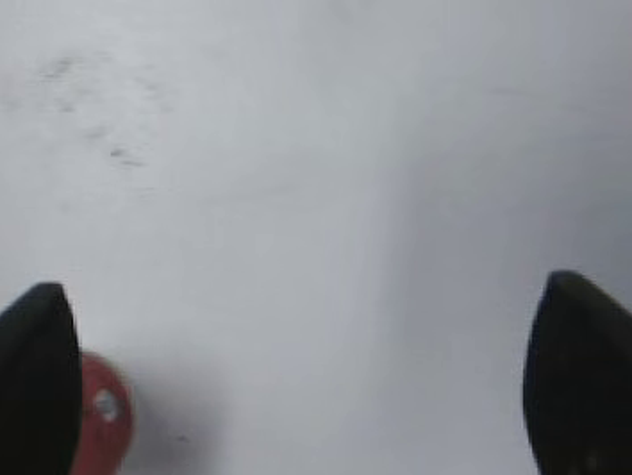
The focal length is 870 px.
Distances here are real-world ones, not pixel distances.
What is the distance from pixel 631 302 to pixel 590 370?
25.5cm

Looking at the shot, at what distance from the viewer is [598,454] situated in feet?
0.331

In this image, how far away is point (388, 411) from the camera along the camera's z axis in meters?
0.352

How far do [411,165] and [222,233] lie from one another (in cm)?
7.8

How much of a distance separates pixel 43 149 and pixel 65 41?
0.042 m

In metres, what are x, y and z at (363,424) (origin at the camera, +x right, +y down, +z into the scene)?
(0.019, 0.073, 0.354)

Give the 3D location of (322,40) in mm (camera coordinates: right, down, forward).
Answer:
(2, -74, 324)

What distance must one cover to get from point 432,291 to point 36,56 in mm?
177

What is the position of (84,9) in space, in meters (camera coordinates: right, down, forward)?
(-0.087, -0.086, 0.325)

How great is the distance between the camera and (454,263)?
0.340 metres

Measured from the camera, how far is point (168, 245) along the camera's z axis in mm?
342

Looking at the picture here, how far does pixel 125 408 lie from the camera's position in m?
0.352

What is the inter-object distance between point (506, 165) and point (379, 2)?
0.078 m

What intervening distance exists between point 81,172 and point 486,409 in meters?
0.183

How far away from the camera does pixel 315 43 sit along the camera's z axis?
1.065 feet

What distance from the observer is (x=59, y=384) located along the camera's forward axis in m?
0.114

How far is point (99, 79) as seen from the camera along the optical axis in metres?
0.330

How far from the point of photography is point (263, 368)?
1.150 feet
